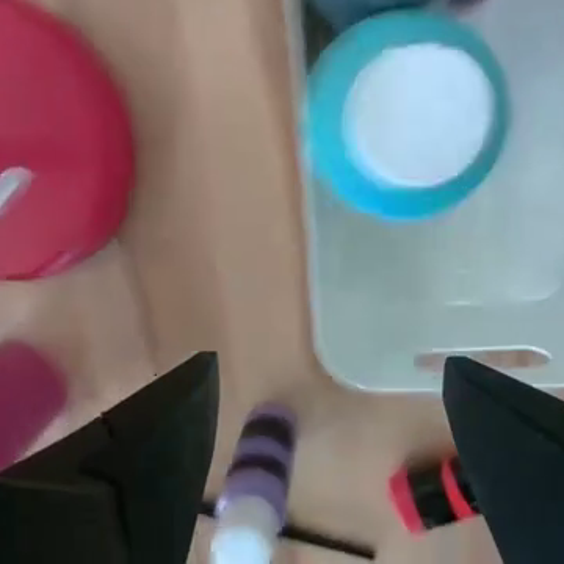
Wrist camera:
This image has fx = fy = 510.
to get to the teal bottle at pixel [408, 110], which way does the gripper go and how far on each axis
Give it in cm. Round it. Positive means right and down and forward.

+1, -5, +1

What's the distance from my viewpoint to the purple bottle at pixel [259, 461]? Give it in cm. Round it.

26

Please state the horizontal and vertical adjustment that aligns the gripper's axis with the purple bottle at pixel [259, 461]. Give it in cm. Round it. Use signs: + is right and down.

-2, +11

